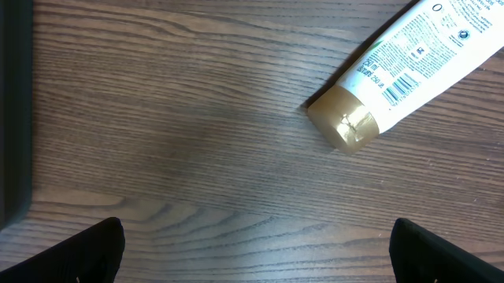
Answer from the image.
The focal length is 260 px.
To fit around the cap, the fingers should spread 4.5cm.
